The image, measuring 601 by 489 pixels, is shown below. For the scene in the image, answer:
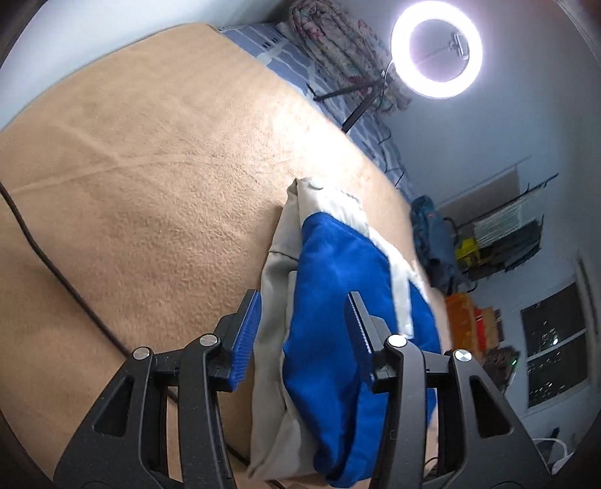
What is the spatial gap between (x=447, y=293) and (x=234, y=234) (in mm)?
711

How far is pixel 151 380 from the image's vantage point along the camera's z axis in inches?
2.22

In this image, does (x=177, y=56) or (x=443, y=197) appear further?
(x=443, y=197)

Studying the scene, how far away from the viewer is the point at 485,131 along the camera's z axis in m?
1.306

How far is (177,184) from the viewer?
0.547ft

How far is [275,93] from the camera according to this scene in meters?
0.352

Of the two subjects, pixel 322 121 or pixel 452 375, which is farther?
pixel 322 121

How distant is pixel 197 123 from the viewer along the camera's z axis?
0.203 meters

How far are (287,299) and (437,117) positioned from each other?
1814 millimetres

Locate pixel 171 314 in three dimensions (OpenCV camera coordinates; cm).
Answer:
(-8.4, 5.0, 12.8)

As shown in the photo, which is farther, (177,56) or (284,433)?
(177,56)

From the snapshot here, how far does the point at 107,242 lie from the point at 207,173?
0.109 meters

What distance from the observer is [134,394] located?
0.152 feet

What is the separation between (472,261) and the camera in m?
2.168

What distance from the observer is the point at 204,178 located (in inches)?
7.41

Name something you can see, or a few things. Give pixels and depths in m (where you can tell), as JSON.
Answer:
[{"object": "lit ring light", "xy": [436, 51]}, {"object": "black cable", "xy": [56, 271]}, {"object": "floral quilt", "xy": [338, 45], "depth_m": 0.724}, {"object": "tan blanket", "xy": [150, 169], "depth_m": 0.153}]

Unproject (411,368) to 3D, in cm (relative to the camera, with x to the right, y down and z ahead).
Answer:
(3.7, 4.3, 6.1)

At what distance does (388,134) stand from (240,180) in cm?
125.4
